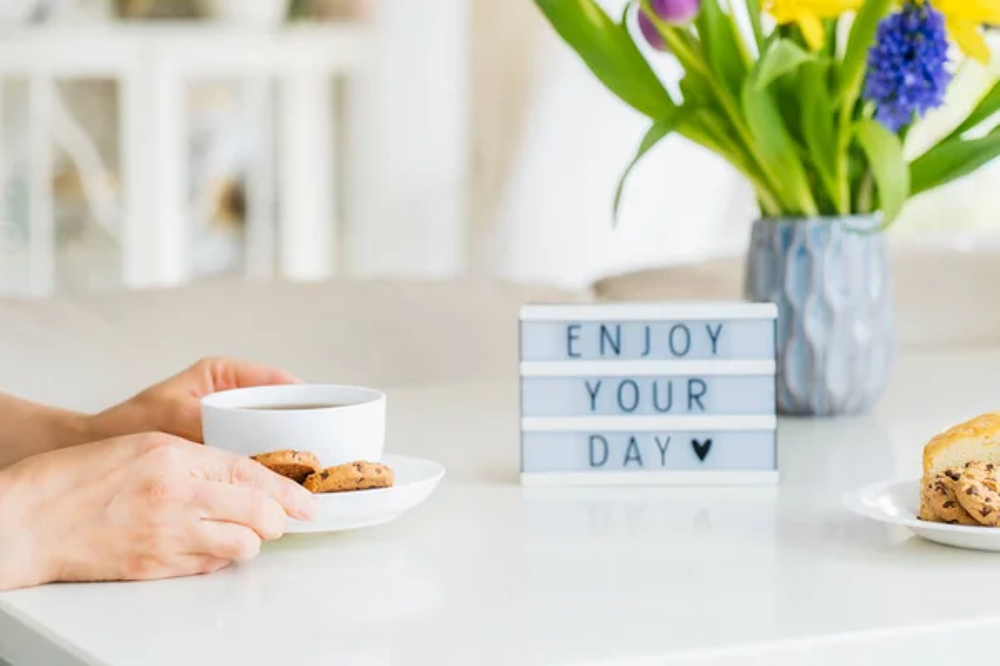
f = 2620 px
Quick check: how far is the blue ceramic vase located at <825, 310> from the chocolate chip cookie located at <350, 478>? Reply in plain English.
The blue ceramic vase located at <825, 310> and the chocolate chip cookie located at <350, 478> are 54 centimetres apart.
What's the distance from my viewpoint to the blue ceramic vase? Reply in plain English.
The blue ceramic vase sits 190 centimetres from the camera.
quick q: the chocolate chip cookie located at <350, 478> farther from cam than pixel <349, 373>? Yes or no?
No.
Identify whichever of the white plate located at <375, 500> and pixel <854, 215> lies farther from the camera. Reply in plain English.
Comparing pixel <854, 215> and the white plate located at <375, 500>, the more distant object is pixel <854, 215>.
